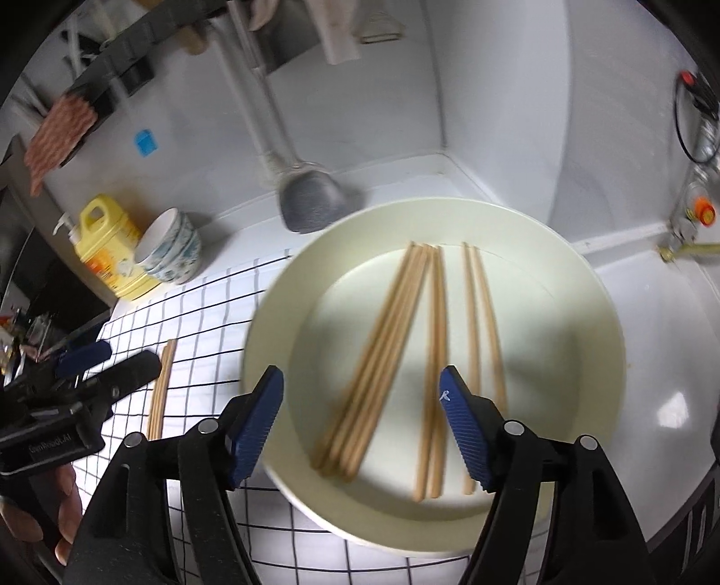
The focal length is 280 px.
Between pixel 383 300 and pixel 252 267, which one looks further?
pixel 252 267

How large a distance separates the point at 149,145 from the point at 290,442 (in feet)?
1.333

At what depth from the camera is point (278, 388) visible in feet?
0.351

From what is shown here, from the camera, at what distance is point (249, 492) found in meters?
0.201

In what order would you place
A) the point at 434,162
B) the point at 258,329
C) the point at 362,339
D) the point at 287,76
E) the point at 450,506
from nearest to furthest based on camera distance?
the point at 450,506 → the point at 258,329 → the point at 362,339 → the point at 287,76 → the point at 434,162

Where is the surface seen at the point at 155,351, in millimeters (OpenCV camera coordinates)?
(-313, 67, 332)

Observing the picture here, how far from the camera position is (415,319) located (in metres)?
0.244

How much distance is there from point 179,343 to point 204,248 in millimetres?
208

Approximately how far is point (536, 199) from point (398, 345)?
0.640 ft

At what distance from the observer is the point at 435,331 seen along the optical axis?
0.761 ft

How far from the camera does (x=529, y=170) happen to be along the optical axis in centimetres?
20.7

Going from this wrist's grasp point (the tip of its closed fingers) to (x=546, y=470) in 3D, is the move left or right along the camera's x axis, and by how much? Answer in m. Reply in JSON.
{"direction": "right", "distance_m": 0.054}

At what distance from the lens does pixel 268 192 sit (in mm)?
421

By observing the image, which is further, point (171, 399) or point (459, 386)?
point (171, 399)

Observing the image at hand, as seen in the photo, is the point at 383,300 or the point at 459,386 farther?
the point at 383,300

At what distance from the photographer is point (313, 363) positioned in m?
0.243

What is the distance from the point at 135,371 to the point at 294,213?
12.08 inches

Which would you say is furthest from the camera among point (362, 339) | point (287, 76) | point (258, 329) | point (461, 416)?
point (287, 76)

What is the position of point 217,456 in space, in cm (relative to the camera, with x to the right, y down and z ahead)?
(-4.2, 4.3, 6.4)

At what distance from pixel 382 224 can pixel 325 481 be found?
238 millimetres

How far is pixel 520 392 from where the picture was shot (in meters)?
0.184

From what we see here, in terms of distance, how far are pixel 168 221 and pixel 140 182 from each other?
102mm

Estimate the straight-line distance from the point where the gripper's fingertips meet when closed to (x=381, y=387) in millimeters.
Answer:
92

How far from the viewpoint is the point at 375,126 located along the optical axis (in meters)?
0.358

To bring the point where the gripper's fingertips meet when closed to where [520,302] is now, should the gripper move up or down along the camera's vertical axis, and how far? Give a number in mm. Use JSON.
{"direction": "up", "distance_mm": 40}

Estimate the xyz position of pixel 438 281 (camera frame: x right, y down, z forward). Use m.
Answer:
(0.074, -0.025, 0.261)

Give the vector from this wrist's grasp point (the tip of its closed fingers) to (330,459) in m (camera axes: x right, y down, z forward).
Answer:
(-0.024, 0.079, 0.058)
